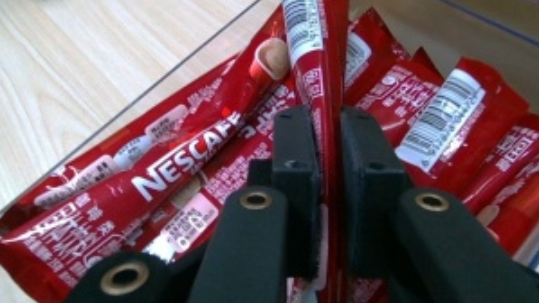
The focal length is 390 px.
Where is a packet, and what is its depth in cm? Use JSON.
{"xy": [475, 109], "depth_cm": 11.5}
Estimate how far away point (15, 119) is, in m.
0.233
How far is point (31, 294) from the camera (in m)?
0.102
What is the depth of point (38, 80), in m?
0.252
